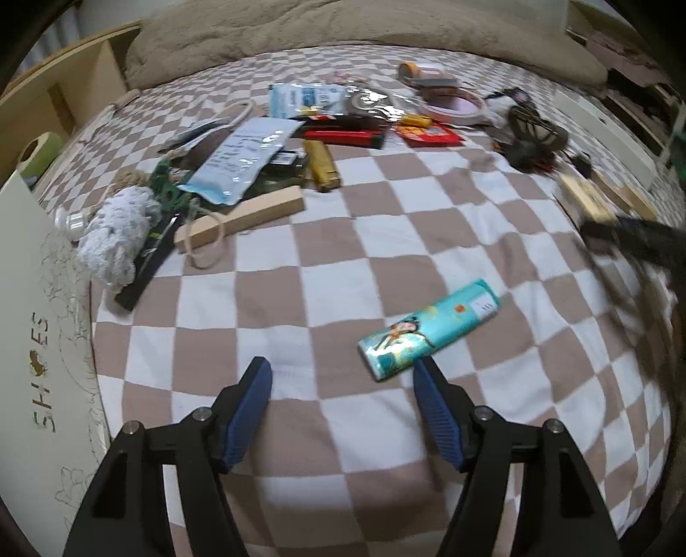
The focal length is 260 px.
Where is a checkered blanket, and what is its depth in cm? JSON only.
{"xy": [275, 308], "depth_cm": 14.0}
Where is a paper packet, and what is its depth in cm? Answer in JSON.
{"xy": [242, 159], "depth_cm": 17.5}
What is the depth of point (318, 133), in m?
0.225
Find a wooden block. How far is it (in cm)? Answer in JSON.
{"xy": [240, 220], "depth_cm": 16.6}
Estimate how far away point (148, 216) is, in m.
0.145
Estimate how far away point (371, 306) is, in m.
0.138
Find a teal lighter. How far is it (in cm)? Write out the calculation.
Position in the image: (431, 329)
Edge pixels: (421, 309), (442, 349)
Span in the image = √((442 − 421)² + (349 − 309)²) = 45 px
Real span ≈ 2.3 cm
Depth = focal length × real span / span in the image = 260 × 2.3 / 45 = 13.3 cm
